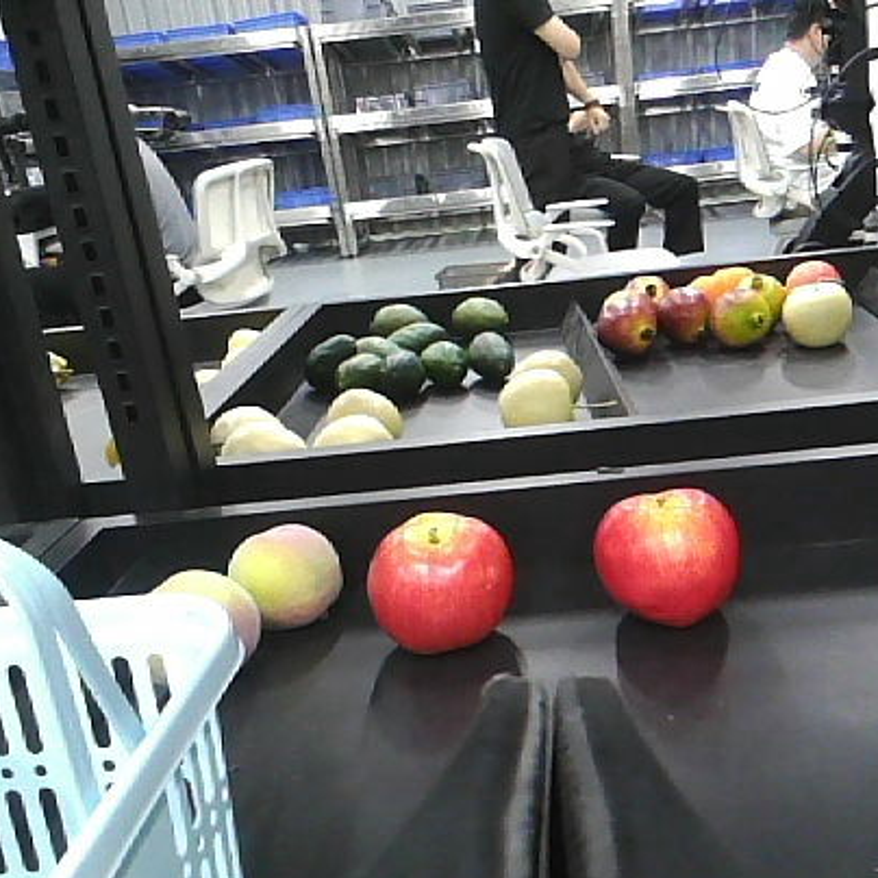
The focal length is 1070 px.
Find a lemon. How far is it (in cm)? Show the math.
Pixel: (535, 396)
Edge pixels: (498, 397), (570, 397)
Size in pixels = 570 - 498 = 72 px
Real size: about 7.3 cm
Distance = focal length * real size / size in pixels = 1070 * 7.3 / 72 = 108.5 cm
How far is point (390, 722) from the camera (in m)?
0.652
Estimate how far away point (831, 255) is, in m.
1.518
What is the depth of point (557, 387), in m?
1.043
